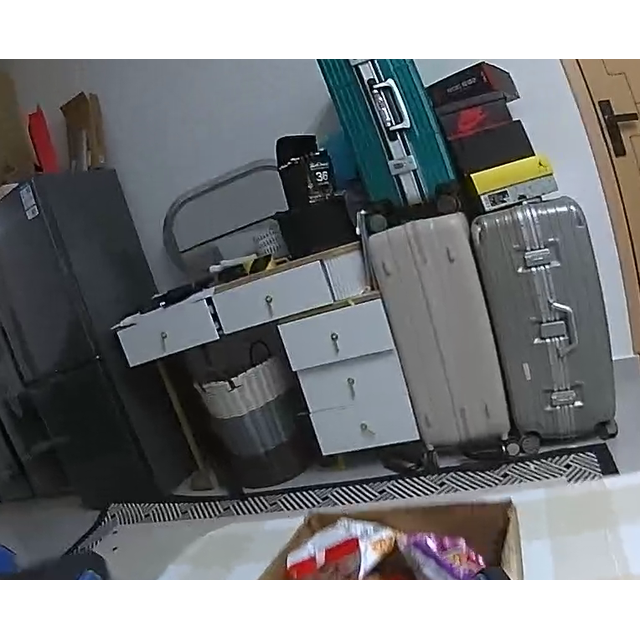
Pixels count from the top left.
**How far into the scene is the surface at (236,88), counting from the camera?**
about 6.7 ft

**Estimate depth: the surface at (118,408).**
about 6.4 ft

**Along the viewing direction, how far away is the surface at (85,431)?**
about 6.8 ft

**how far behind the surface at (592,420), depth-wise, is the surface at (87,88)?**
about 2.6 ft

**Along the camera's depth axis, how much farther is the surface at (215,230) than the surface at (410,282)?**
about 2.1 ft

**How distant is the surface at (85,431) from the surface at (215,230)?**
about 3.4 ft

